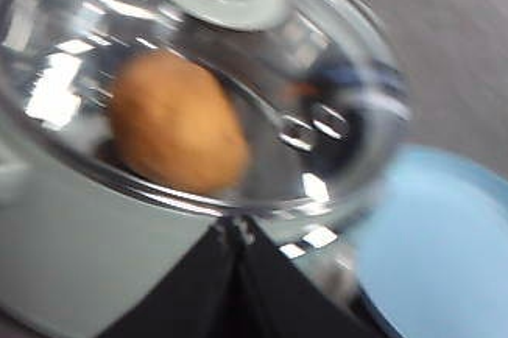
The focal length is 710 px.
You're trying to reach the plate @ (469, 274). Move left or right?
Right.
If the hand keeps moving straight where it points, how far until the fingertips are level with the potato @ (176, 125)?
22.7 cm.
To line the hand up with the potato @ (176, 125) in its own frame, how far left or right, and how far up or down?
Left by 3.0 cm, down by 7.3 cm.
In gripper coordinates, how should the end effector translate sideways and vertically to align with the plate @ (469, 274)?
Right by 16.3 cm, down by 21.6 cm.
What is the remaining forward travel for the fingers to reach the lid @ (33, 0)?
24.8 cm.
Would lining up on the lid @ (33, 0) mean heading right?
No.
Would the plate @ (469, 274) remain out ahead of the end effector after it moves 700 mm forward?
No.
